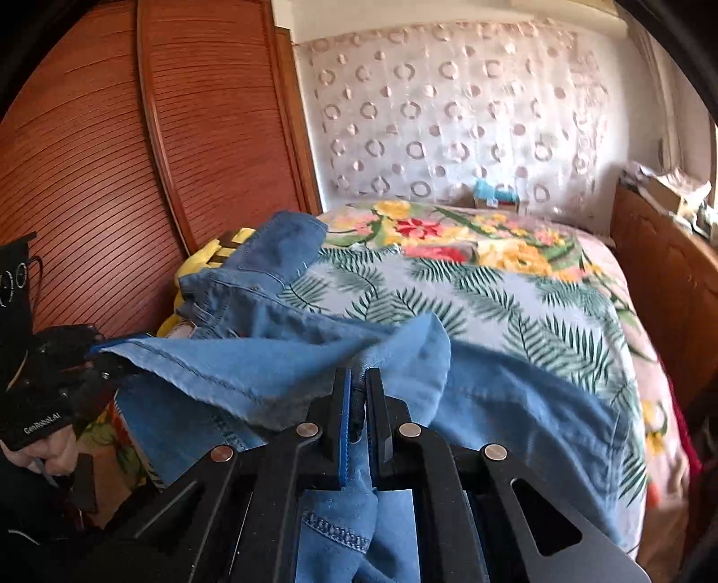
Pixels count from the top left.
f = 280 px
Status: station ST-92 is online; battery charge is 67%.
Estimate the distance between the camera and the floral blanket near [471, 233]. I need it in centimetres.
From where the picture was taken, the floral blanket near [471, 233] is about 102.0 cm away.
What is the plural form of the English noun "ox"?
Oxen.
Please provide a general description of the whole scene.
The photograph shows a bedroom with a bed covered in patterned bedding and a blue denim garment spread across it in front of the gripper. Reddish-brown wooden doors with horizontal lines stand on the left, and a wooden cabinet with items on top is on the right. Part of a hand and another black device are visible at the left edge.
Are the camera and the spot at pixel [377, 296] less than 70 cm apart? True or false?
true
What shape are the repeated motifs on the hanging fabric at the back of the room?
The repeated motifs are ring-shaped.
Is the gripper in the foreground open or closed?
The gripper is closed or very nearly closed, with the tips of its jaws close together.
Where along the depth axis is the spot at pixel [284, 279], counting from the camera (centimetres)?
The z-distance from the camera to the spot at pixel [284, 279] is 40.2 cm.
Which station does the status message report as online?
Station ST-92.
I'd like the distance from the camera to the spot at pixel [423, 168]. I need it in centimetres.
The camera sees the spot at pixel [423, 168] at a depth of 176.3 cm.
